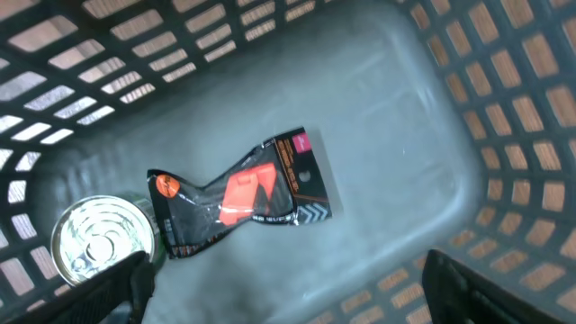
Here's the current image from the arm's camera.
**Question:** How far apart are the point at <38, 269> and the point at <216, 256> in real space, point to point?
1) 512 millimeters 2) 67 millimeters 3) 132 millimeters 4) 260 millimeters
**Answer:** 3

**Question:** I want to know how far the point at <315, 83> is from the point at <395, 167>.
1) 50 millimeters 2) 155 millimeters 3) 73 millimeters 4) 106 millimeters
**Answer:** 4

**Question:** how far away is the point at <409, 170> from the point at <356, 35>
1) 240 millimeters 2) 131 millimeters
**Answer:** 2

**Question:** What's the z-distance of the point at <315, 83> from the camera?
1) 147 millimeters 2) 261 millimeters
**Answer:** 2

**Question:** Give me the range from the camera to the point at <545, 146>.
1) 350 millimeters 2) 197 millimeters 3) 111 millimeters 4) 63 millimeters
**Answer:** 2

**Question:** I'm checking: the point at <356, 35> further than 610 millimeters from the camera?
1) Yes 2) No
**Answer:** 2

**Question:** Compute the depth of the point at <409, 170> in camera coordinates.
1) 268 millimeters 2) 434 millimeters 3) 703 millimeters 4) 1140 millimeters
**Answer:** 1

